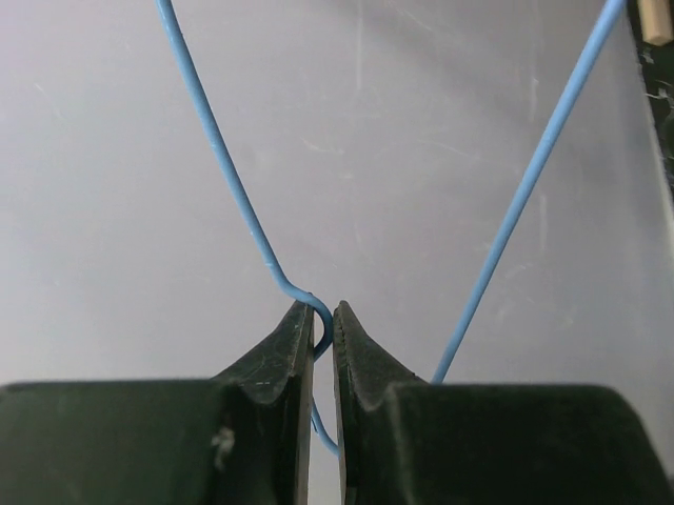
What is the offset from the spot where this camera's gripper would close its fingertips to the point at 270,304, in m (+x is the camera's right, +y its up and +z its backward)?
(-0.039, -0.015, -0.135)

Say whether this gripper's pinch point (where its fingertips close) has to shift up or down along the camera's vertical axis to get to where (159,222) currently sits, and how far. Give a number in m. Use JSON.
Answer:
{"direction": "up", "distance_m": 0.040}

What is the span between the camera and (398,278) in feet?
1.071

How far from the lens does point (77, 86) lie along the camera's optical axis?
0.836ft

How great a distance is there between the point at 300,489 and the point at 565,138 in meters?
0.452

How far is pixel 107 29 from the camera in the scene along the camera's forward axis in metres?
0.265

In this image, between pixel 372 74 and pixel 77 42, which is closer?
pixel 77 42

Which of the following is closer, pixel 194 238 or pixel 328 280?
pixel 194 238

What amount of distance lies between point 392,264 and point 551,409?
296 mm

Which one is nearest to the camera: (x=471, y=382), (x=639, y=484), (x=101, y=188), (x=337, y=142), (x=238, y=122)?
(x=639, y=484)

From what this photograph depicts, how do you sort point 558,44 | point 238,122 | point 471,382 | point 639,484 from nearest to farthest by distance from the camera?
1. point 639,484
2. point 238,122
3. point 471,382
4. point 558,44

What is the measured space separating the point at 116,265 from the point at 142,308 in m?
0.031

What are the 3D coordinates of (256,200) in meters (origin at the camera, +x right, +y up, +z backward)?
(-0.051, 0.039, -0.291)

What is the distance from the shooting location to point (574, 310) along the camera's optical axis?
39.5cm

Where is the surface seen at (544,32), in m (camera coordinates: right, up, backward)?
(0.224, 0.232, -0.423)

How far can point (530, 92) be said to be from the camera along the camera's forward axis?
404 millimetres

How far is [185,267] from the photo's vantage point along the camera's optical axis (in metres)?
0.266

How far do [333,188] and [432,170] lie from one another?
3.70 inches

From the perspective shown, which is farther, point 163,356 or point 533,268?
point 533,268

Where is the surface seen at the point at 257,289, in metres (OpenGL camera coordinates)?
(-0.049, -0.024, -0.282)

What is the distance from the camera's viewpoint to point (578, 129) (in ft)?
1.391

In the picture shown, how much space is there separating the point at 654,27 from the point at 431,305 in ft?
1.204

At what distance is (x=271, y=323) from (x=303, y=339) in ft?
0.610

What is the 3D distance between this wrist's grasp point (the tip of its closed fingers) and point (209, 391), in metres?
0.117

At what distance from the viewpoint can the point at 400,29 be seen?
35.5 cm

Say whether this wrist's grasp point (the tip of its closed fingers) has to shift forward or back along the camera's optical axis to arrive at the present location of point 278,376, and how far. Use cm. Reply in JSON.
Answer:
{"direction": "back", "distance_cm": 7.0}

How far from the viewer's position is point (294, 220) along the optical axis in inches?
11.82
